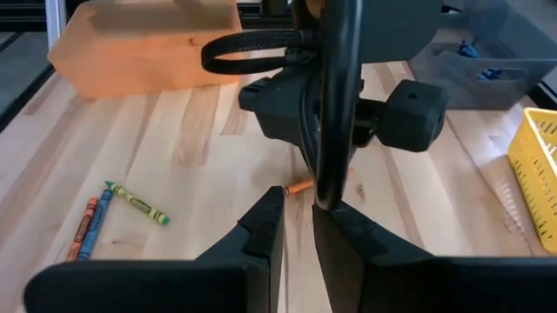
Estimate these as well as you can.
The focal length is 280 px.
Does the gripper overshoot the blue crayon located at (85, 251) with its fingertips when it advances 6 cm in its pointing direction? True or false? False.
In comparison with the blue crayon located at (85, 251), is the yellow bin located at (533, 150) positioned left or right in the photo? Right.
Identify the direction, left or right, in which the green crayon located at (157, 216) must move to be horizontally centred in the picture. Right.
